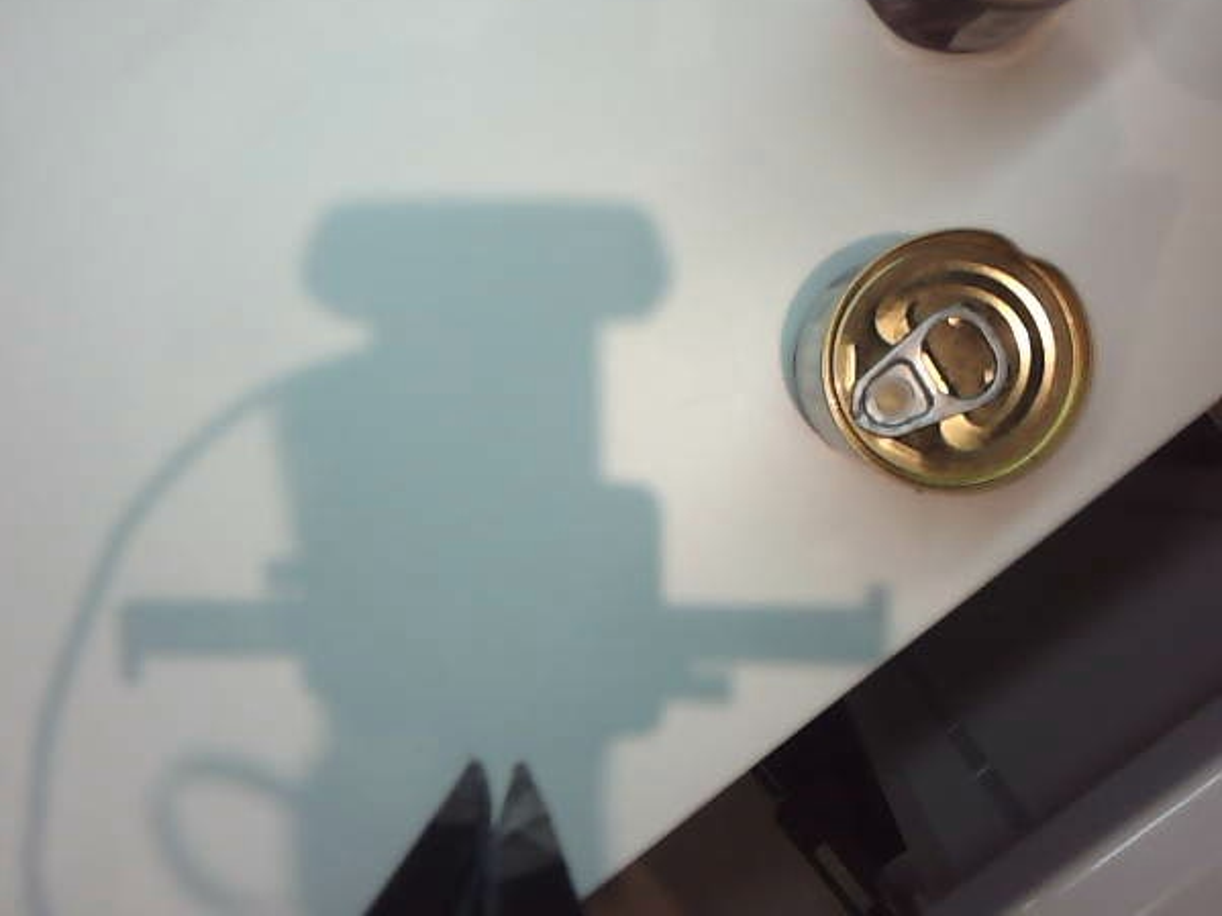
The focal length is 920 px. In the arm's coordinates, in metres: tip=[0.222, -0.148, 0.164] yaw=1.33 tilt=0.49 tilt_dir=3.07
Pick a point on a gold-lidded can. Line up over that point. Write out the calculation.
Gold-lidded can: at (939, 366)
Spot straight below the gripper: (598, 567)
Gap right in the image ≈ 0.072 m
Gap up in the image ≈ 0.052 m
Image right, in the arm's axes = (cos(yaw), sin(yaw)) = (cos(1.33), sin(1.33)) = (0.238, 0.971)
Image up, in the arm's axes = (-sin(yaw), cos(yaw)) = (-0.971, 0.238)
Move = gap right * image right + gap up * image up = 0.072 * (0.238, 0.971) + 0.052 * (-0.971, 0.238) = (-0.033, 0.082) m
Target = tip + move = (0.222, -0.148) + (-0.033, 0.082) = (0.189, -0.066) m
Length of the move = sqrt((-0.033)^2 + 0.082^2) = 0.088 m
Lined up before moving (within 0.02 m)? 0.088 >= 0.02, so no
